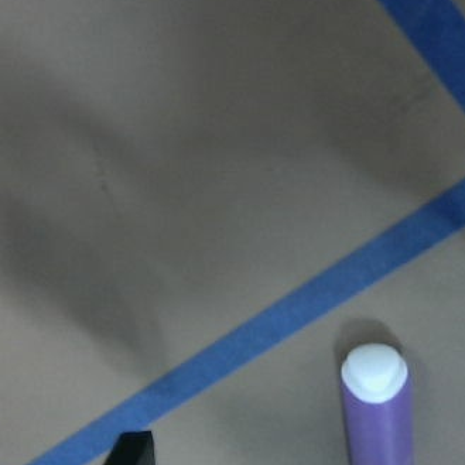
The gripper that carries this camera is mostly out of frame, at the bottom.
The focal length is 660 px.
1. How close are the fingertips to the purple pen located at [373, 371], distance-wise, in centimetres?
~2.4 centimetres.
